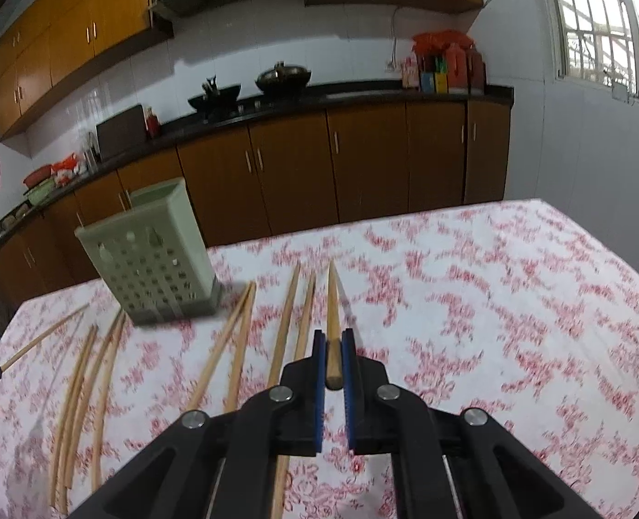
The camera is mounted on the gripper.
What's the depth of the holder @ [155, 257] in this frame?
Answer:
24.6 cm.
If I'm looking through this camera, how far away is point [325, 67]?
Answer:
152.4 cm.
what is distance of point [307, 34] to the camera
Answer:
138.6 cm.
